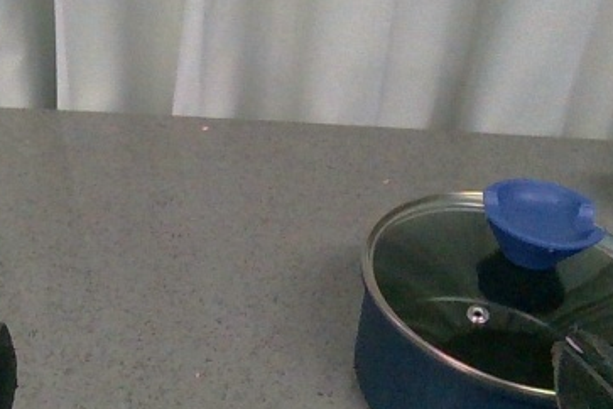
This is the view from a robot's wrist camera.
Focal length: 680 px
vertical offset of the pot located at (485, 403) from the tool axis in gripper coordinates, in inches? down by 6.5
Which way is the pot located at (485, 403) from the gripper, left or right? right
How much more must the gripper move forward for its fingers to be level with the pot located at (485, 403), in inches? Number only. 5.9
